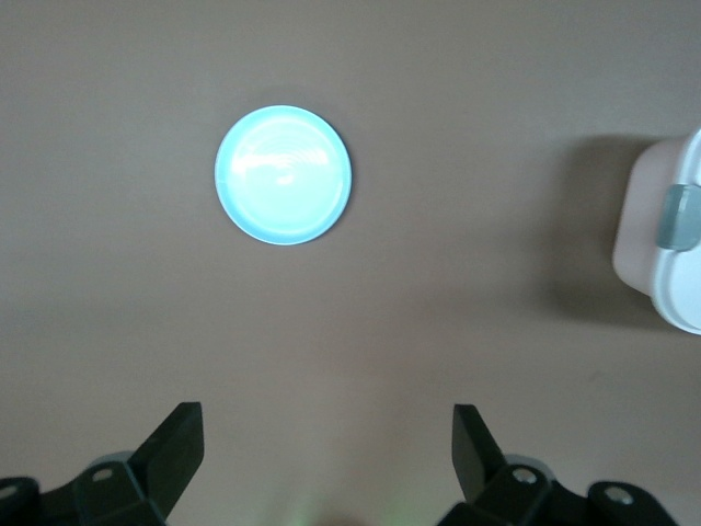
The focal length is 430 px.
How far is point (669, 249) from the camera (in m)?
0.429
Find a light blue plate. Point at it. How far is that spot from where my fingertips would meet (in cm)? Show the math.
Where the fingertips would meet: pixel (327, 428), depth ≈ 16.4 cm
Light blue plate: pixel (283, 163), depth ≈ 58.4 cm
Ahead = object depth - fingertip depth = 58.4 - 16.4 = 42.0 cm
Right of the fingertips ≈ -8.7 cm
Down from the fingertips ≈ -20.5 cm
Straight-line distance = √(ahead² + right² + down²) = √(42.0² + (-8.7)² + (-20.5)²) = 47.5 cm
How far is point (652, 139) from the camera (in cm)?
55.5
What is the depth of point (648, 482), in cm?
64.8
